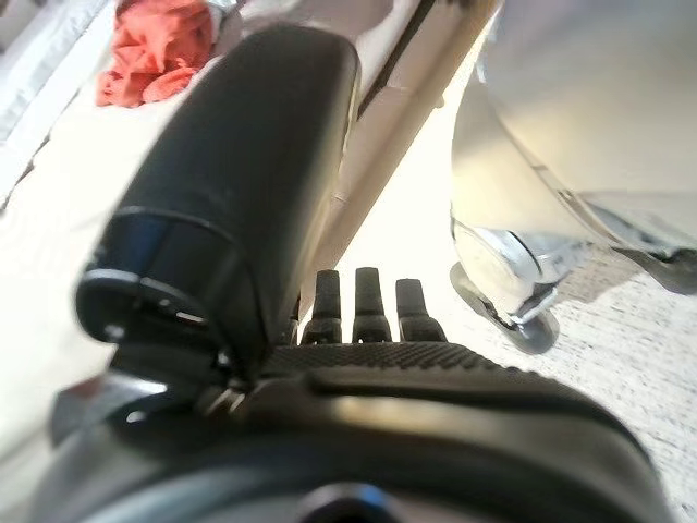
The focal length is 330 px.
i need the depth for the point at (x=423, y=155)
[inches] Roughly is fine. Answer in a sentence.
The range from the camera to the point at (x=423, y=155) is 31 in.
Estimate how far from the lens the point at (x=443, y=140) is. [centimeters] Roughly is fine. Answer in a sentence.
From the lens, the point at (x=443, y=140) is about 77 cm away.
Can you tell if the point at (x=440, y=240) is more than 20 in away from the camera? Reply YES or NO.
YES.
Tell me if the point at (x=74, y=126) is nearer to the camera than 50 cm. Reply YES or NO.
NO.
